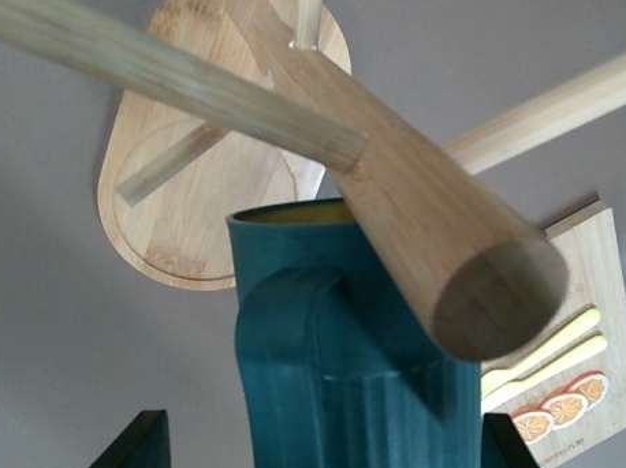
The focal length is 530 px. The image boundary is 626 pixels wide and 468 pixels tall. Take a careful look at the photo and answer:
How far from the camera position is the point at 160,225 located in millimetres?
366

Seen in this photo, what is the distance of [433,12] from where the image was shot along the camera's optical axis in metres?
0.344

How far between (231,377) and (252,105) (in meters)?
0.385

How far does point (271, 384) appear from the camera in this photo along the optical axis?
4.51 inches

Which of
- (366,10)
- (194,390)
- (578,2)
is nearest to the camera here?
(366,10)

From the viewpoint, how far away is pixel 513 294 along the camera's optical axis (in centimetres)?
7.9

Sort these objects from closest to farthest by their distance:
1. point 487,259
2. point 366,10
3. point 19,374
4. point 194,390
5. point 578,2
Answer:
1. point 487,259
2. point 366,10
3. point 578,2
4. point 19,374
5. point 194,390

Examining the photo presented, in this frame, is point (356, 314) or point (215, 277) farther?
point (215, 277)

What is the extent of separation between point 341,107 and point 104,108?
236 millimetres

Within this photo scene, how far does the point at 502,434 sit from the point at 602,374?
0.490 meters

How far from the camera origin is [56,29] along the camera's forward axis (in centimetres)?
7.7

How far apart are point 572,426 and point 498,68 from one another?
426 mm

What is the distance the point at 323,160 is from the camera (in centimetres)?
11.4

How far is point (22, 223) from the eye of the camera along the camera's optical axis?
354mm

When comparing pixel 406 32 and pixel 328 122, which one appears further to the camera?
pixel 406 32

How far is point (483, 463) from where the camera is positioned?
0.469 ft

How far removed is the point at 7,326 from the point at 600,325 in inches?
20.15

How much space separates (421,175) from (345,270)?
0.036 meters

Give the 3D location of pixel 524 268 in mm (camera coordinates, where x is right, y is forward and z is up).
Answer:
(32, 77, -5)

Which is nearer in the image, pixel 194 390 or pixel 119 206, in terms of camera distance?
pixel 119 206

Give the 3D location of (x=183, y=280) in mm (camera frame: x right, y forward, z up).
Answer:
(-92, 389, -34)

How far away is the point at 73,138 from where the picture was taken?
0.336m

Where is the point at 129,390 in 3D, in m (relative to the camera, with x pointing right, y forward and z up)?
(-0.146, 0.434, -0.126)
